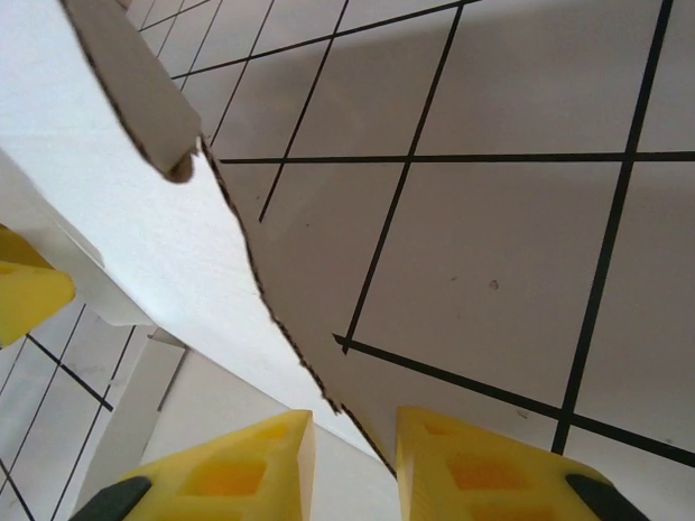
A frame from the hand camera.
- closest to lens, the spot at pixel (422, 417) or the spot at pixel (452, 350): spot at pixel (422, 417)
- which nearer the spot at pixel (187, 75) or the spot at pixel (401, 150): spot at pixel (401, 150)
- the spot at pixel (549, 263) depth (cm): 17.2
